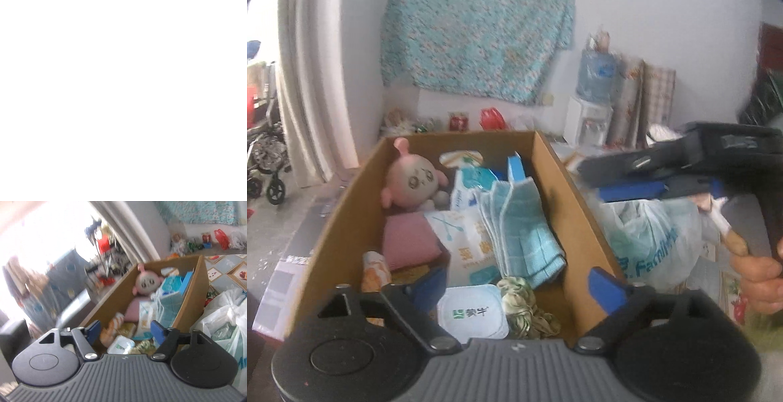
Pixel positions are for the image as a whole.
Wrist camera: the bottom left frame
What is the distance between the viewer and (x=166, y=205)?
4.199 feet

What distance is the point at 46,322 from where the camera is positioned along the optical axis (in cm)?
204.6

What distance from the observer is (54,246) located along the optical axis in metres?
2.187

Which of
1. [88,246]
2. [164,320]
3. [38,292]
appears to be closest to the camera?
[164,320]

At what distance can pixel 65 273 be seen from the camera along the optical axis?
7.173ft

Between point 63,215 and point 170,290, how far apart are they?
3222 millimetres

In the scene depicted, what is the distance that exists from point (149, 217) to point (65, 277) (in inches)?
77.11

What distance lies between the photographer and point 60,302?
7.120 feet

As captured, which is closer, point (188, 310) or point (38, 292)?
point (188, 310)

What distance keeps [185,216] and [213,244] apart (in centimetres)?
59.4

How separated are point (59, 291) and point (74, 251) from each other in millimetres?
925

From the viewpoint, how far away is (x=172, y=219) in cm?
141.8

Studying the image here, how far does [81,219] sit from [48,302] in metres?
2.238

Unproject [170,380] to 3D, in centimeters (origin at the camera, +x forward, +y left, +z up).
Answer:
(3.8, -2.1, -3.7)

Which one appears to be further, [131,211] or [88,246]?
[88,246]

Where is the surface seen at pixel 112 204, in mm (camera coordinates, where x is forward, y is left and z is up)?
(1299, 171, 1351)

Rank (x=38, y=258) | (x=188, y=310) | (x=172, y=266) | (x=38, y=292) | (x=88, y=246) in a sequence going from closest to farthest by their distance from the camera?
(x=188, y=310)
(x=172, y=266)
(x=38, y=292)
(x=38, y=258)
(x=88, y=246)

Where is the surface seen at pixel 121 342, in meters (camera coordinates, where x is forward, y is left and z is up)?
(0.324, 0.010, -0.132)

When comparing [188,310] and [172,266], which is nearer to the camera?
[188,310]

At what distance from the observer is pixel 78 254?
7.612 ft

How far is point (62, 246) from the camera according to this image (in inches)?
90.19

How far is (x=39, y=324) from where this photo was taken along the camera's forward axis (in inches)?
77.34

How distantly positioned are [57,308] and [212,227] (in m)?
3.090
